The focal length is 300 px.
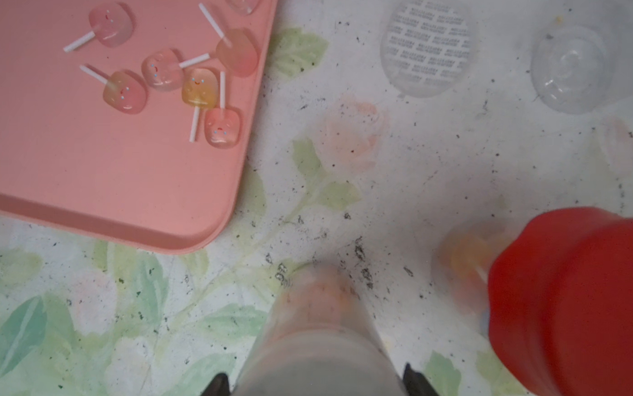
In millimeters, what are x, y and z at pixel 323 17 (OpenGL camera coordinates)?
(4, 107, -198)

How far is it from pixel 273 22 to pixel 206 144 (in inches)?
3.11

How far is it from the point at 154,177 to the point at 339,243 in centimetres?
12.3

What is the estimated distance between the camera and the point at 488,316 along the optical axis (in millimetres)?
115

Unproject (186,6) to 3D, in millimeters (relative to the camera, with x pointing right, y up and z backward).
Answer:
(-81, 111, -195)

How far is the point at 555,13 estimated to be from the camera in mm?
199

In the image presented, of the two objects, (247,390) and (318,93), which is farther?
(318,93)

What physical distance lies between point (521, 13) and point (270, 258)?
218 millimetres

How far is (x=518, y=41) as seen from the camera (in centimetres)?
19.8

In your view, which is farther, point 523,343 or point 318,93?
point 318,93

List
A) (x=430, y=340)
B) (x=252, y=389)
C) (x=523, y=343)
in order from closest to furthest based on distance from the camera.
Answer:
(x=252, y=389), (x=523, y=343), (x=430, y=340)

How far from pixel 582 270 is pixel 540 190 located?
0.418 ft

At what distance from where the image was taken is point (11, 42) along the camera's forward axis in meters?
0.194

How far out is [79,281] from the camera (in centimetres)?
19.2

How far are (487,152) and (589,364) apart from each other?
13.3 cm

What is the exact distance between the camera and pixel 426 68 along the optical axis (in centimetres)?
19.7

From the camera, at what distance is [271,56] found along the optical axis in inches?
7.77

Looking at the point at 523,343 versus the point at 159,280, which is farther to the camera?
the point at 159,280

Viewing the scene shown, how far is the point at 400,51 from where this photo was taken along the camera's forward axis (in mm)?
197

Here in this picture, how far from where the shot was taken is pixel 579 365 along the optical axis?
0.290ft

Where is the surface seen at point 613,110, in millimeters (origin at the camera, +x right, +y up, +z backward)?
(193, 53, -197)

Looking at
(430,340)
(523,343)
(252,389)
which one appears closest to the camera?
(252,389)
